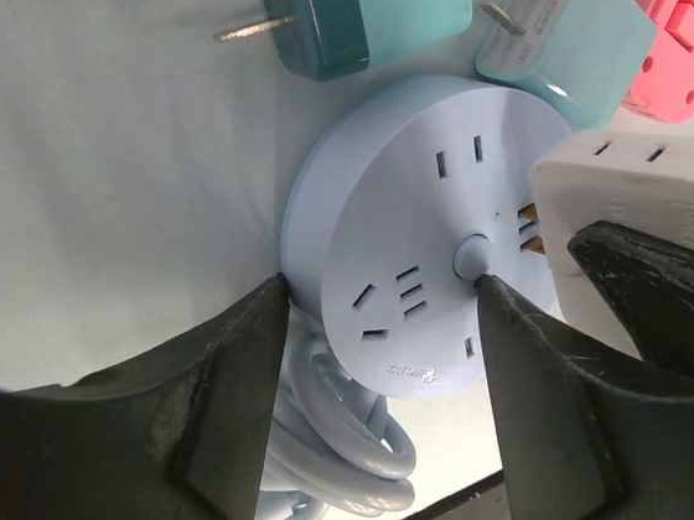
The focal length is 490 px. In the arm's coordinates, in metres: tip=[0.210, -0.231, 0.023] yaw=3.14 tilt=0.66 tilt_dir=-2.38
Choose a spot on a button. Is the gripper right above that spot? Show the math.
Button: pixel (471, 255)
Spot straight below the gripper: (381, 284)
Gap right in the image ≈ 0.021 m
Gap up in the image ≈ 0.011 m
Image right, in the arm's axes = (cos(yaw), sin(yaw)) = (cos(3.14), sin(3.14)) = (-1.000, 0.002)
Image up, in the arm's axes = (-sin(yaw), cos(yaw)) = (-0.002, -1.000)
Move = gap right · image right + gap up · image up = 0.021 · (-1.000, 0.002) + 0.011 · (-0.002, -1.000) = (-0.021, -0.011) m
Target = tip + move = (0.210, -0.231) + (-0.021, -0.011) = (0.189, -0.242) m
Distance to move = √((-0.021)² + (-0.011)²) = 0.024 m
Lined up (within 0.02 m)? 0.024 ≥ 0.02, so no
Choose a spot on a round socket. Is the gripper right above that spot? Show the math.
Round socket: pixel (408, 235)
Spot straight below the gripper: (381, 284)
Gap right in the image ≈ 0.000 m
Gap up in the image ≈ 0.023 m
Image right, in the arm's axes = (cos(yaw), sin(yaw)) = (cos(3.14), sin(3.14)) = (-1.000, 0.002)
Image up, in the arm's axes = (-sin(yaw), cos(yaw)) = (-0.002, -1.000)
Move = gap right · image right + gap up · image up = 0.000 · (-1.000, 0.002) + 0.023 · (-0.002, -1.000) = (0.000, -0.023) m
Target = tip + move = (0.210, -0.231) + (0.000, -0.023) = (0.210, -0.254) m
Distance to move = √(0.000² + (-0.023)²) = 0.023 m
Lined up (within 0.02 m)? 0.023 ≥ 0.02, so no
